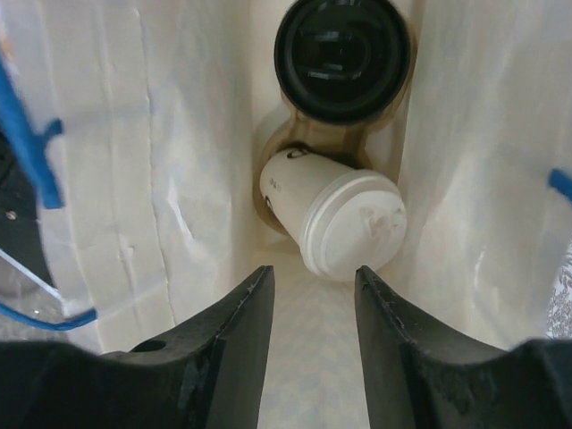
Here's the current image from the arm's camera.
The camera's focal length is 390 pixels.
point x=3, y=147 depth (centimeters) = 43.2
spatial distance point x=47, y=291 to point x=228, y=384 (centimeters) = 48.2
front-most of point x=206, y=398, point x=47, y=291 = point x=206, y=398
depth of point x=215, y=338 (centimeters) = 7.9
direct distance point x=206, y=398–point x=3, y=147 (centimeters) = 48.0
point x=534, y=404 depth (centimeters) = 3.1
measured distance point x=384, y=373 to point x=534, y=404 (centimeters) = 5.5
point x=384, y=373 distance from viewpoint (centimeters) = 8.3
